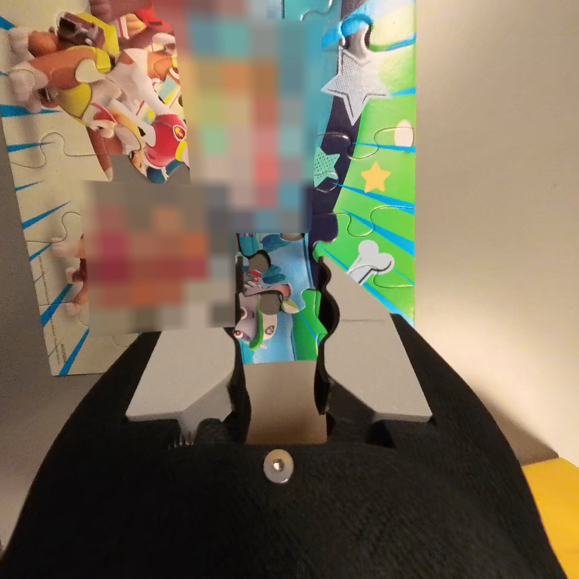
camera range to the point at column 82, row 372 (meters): 0.169
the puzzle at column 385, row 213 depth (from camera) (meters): 0.155
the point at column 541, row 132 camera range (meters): 0.148
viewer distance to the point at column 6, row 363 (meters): 0.168
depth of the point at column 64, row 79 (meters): 0.140
